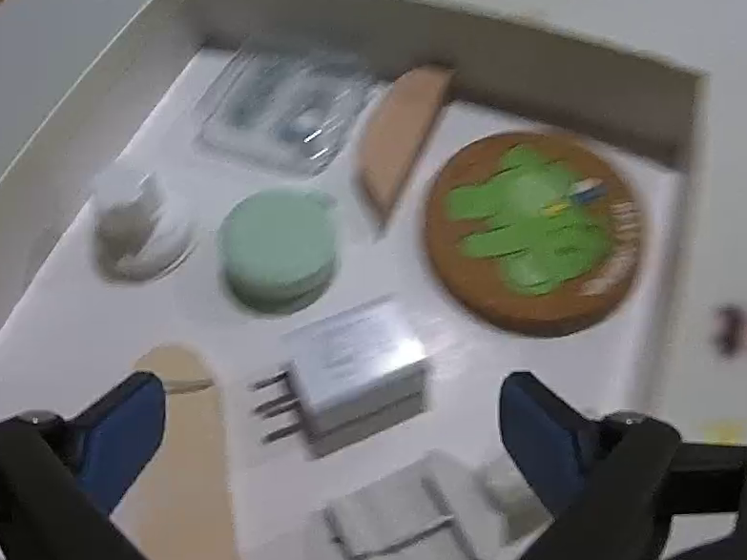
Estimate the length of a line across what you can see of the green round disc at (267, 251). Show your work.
True size ≈ 4.8 cm
Endpoints: (222, 258), (336, 241)
Size in pixels = √((336 − 222)² + (258 − 241)²) = 115 px
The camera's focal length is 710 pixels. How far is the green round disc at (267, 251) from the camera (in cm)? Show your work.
Depth = focal length × true size ÷ size in pixels = 710 × 4.8 ÷ 115 = 29.6 cm
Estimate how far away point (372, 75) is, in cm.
35.1
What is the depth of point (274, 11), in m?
0.361
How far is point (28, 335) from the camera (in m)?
0.298
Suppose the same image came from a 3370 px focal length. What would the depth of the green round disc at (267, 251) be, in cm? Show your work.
Depth = focal length × true size ÷ size in pixels = 3370 × 4.8 ÷ 115 = 140.7 cm
